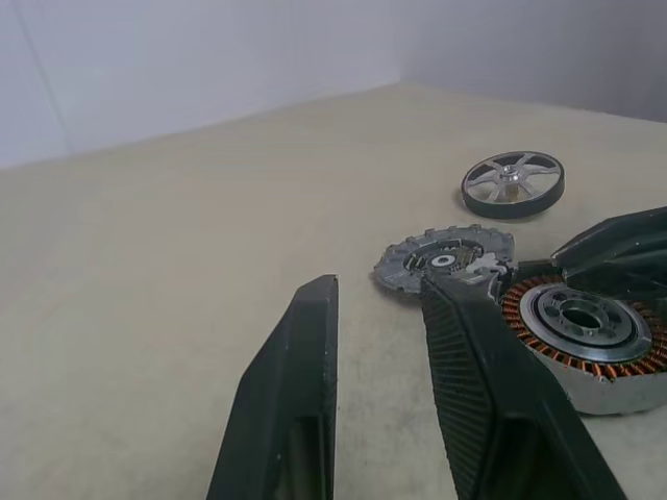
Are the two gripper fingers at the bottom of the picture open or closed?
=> The two gripper fingers are open, with a gap between them.
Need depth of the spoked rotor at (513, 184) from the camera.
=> 33.6 cm
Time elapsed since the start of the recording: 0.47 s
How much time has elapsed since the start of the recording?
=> 0.47 s
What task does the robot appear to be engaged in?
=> Handling or assembling motor parts
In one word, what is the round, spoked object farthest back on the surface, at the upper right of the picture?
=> Wheel
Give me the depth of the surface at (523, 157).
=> 35.4 cm
